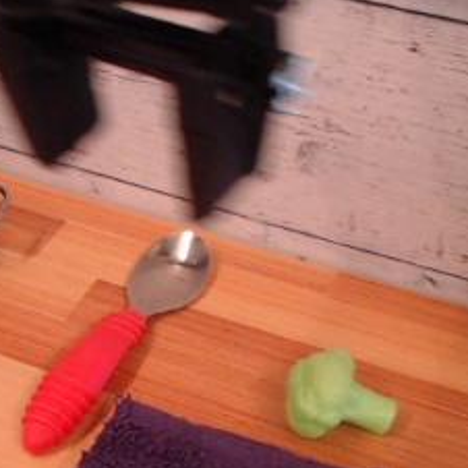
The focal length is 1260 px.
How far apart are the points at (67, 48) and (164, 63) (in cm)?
3.4
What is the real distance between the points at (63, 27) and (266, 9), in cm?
7.0
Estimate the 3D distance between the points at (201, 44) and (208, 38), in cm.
0.3
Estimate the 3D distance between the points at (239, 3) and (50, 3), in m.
0.070
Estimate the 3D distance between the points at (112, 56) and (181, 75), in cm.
2.2
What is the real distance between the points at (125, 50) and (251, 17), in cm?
4.8
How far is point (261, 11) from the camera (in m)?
0.282
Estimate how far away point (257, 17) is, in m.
0.283
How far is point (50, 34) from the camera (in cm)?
33.8
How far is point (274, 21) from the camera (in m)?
0.283
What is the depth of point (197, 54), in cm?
30.8
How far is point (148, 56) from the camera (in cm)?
31.9
